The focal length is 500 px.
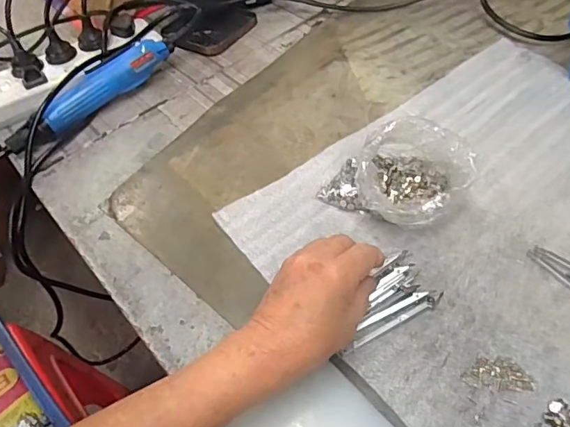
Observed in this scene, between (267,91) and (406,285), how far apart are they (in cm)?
28.7

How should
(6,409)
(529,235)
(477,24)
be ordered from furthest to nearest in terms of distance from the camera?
(477,24)
(6,409)
(529,235)

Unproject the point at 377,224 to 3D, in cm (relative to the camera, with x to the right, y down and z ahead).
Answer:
(8.2, 1.0, 44.8)

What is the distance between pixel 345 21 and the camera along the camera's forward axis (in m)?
0.631

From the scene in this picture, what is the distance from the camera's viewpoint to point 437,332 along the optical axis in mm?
382

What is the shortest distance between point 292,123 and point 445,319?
25.9 cm

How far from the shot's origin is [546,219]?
43.3 centimetres

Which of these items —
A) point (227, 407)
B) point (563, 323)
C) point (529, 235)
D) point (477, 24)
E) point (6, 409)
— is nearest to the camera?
point (227, 407)

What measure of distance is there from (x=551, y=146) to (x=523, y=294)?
0.167m

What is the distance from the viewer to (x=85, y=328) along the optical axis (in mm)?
1134

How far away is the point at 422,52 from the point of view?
58.4 centimetres

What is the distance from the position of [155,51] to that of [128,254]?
0.254 m

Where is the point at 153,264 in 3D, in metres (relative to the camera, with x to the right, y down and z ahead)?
(-0.116, 0.045, 0.443)

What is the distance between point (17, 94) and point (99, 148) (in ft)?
0.399

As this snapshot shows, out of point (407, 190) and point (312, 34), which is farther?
point (312, 34)

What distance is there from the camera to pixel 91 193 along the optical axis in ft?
1.636

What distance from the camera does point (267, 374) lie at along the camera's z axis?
31.3cm

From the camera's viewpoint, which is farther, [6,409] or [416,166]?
[6,409]

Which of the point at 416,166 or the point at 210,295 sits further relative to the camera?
the point at 416,166

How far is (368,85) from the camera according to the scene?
0.561 meters

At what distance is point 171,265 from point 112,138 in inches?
7.43

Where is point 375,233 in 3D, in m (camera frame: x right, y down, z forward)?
(0.079, 0.017, 0.442)

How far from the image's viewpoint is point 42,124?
0.522 meters
